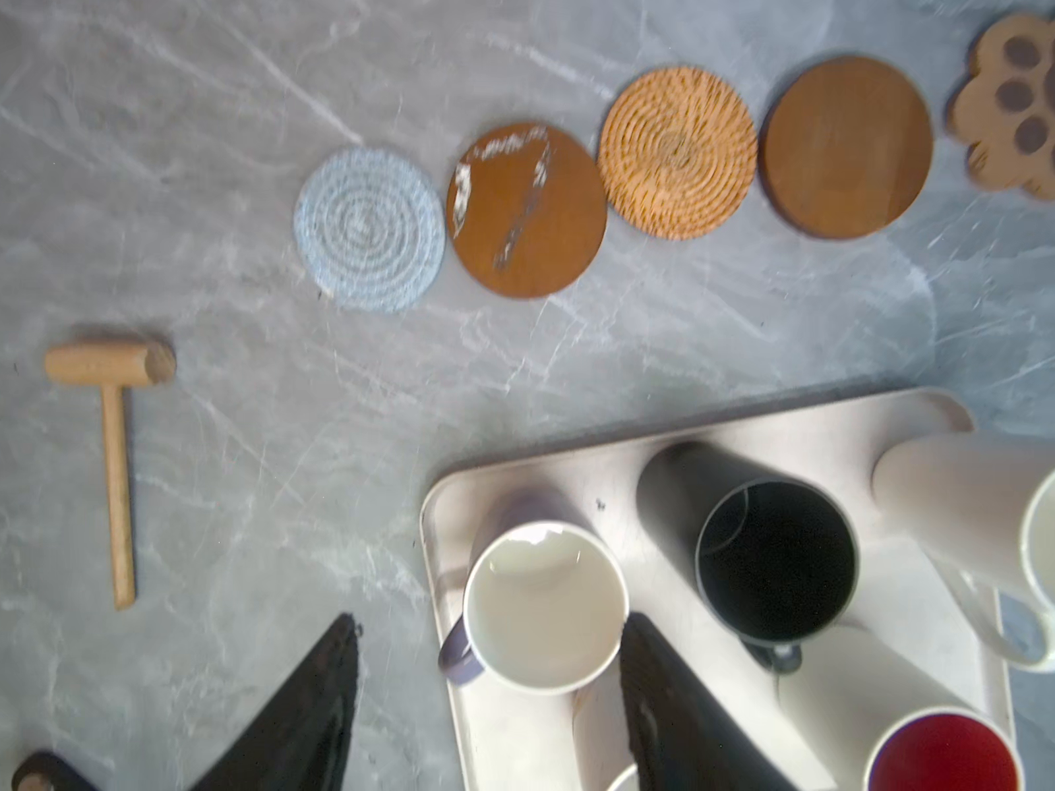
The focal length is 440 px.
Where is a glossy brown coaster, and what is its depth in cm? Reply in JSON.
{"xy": [527, 209], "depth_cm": 30.0}
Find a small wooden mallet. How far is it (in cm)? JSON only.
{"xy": [113, 366], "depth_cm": 29.7}
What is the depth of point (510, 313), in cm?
31.5
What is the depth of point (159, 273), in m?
0.320
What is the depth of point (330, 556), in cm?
32.6
